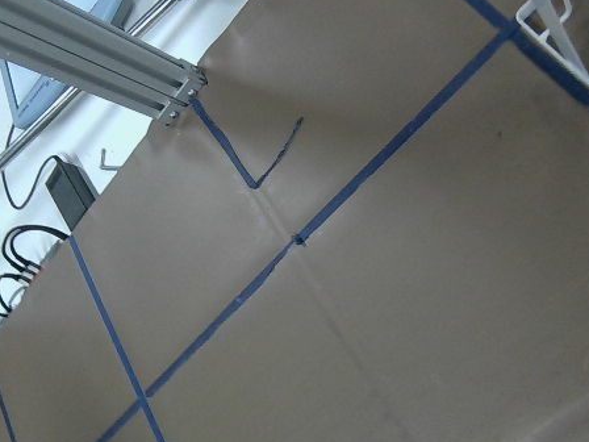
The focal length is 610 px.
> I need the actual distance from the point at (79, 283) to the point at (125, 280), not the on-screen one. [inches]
About 3.6 in.
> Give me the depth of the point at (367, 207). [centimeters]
Close to 50.8 cm.
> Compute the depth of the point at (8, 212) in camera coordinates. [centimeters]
Roughly 100.0 cm.
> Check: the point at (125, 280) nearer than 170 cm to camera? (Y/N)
Y
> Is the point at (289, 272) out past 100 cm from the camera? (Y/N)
N
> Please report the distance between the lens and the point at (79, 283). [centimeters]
I'd say 74.1 cm.
